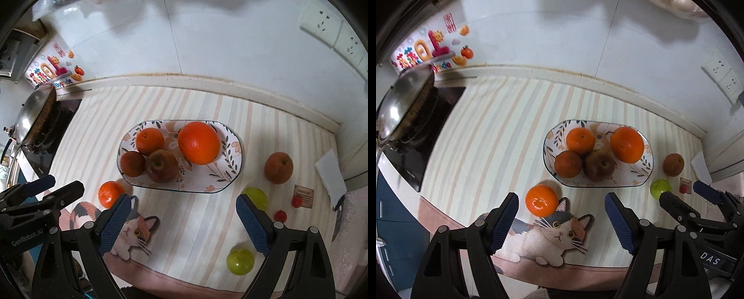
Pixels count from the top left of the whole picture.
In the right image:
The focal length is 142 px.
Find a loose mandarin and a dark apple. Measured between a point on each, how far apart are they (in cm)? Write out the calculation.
Loose mandarin: pixel (541, 203), depth ≈ 24.5 cm
Dark apple: pixel (599, 165), depth ≈ 26.0 cm
Difference across the image ≈ 12.8 cm
Depth difference = 26.0 - 24.5 = 1.5 cm
Straight-line distance = √(difference across the image² + depth difference²) = √(12.8² + 1.5²) = 12.9 cm
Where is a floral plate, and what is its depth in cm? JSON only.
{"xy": [648, 161], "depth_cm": 31.4}
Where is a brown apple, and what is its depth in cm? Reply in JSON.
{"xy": [673, 164], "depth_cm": 29.0}
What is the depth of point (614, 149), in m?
0.291
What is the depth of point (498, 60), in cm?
34.9
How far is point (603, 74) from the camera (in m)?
0.345
